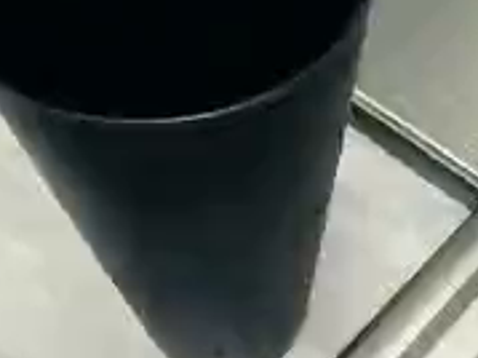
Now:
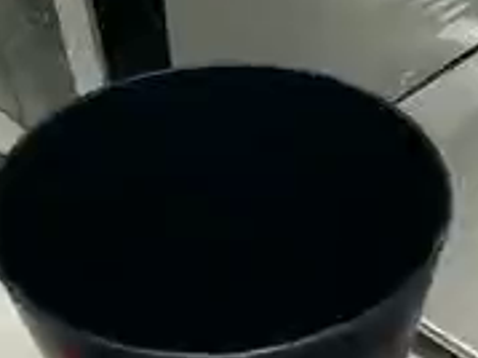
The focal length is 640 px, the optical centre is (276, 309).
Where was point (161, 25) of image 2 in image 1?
out of view
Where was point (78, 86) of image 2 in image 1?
out of view
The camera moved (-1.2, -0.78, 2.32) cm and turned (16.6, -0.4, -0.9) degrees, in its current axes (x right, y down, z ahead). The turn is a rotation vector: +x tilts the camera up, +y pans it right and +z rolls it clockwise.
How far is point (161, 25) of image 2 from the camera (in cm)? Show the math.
In image 1: out of view, so can't triangulate
Depth ≈ 23.2 cm
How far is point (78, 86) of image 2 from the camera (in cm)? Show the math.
In image 1: out of view, so can't triangulate
Depth ≈ 24.5 cm
